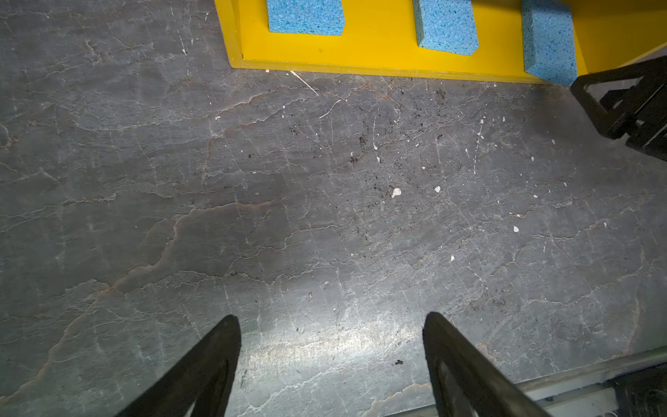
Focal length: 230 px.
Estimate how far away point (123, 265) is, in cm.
18.2
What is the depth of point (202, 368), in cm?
7.0
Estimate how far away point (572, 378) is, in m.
0.260
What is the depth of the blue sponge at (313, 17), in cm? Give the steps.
Physical size: about 7.5 cm
Opposite edges: (268, 17), (344, 17)
Size in pixels = 344 - 268 = 76 px
Depth = focal length * physical size / size in pixels = 230 * 7.5 / 76 = 22.7 cm
